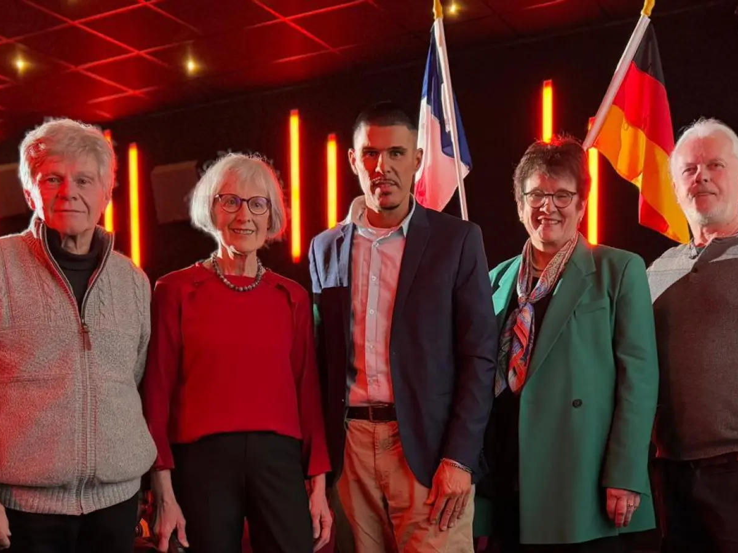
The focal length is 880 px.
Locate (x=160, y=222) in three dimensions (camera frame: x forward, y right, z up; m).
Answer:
(7.98, -1.90, 0.50)

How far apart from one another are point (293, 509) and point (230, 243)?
700 millimetres

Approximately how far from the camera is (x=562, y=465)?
232 centimetres

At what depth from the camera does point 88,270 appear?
2.10 meters

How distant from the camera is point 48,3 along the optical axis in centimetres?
556

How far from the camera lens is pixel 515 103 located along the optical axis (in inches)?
248

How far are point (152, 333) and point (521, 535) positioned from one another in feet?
3.61

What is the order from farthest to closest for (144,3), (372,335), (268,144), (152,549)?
(268,144) → (144,3) → (152,549) → (372,335)

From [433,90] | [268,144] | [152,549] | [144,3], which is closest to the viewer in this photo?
[152,549]

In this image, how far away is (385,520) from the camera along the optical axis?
226 centimetres

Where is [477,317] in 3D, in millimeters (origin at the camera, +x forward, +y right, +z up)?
(2235, 277, -106)

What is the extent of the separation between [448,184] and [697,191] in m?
2.03

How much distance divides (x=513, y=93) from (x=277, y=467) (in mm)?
4691

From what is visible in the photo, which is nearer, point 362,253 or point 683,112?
point 362,253

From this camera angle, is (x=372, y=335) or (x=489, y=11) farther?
(x=489, y=11)

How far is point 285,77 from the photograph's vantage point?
7.13 meters

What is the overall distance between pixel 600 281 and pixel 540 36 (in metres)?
4.20

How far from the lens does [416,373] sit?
2205 mm

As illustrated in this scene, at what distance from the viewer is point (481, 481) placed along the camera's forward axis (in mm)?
2436

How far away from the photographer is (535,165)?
2538 mm

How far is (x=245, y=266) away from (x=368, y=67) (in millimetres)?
4825

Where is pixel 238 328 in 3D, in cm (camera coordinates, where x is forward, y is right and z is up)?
(223, -33, -13)
